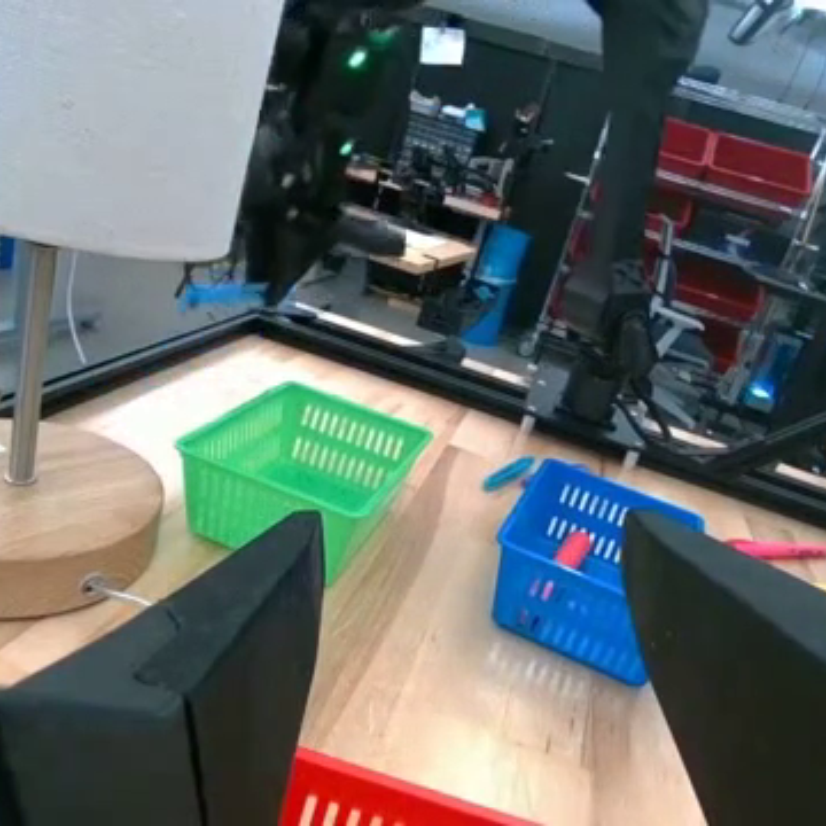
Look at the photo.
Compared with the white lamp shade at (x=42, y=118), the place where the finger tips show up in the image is lower.
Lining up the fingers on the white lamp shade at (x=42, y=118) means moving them 14 cm left and 7 cm up.
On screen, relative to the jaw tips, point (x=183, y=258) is higher.
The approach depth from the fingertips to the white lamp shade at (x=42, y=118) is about 18 cm.
